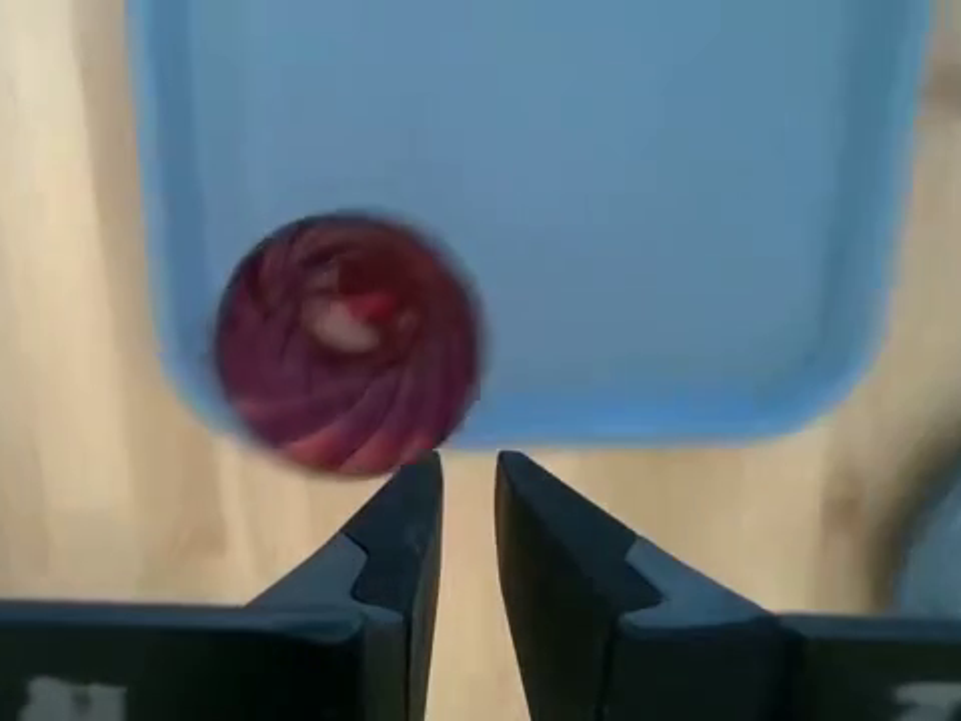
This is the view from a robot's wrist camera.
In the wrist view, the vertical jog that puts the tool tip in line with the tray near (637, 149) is 5 cm up.
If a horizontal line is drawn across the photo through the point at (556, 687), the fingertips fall above it.
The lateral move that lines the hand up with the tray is 10 cm to the right.
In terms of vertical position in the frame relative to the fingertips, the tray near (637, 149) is further up.
